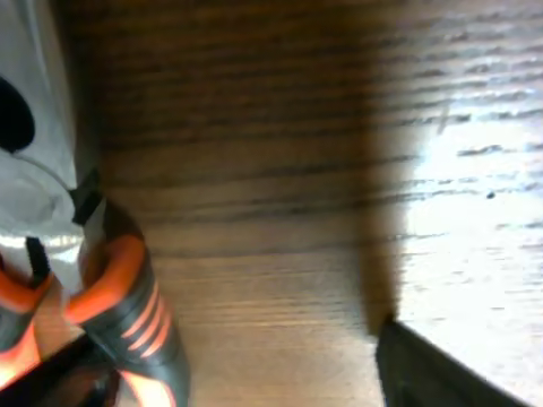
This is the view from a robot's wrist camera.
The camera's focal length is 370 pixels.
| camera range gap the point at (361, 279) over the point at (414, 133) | 0.9 inches. |
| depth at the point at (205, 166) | 2.7 inches. |
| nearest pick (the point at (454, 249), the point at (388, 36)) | The point at (388, 36). |
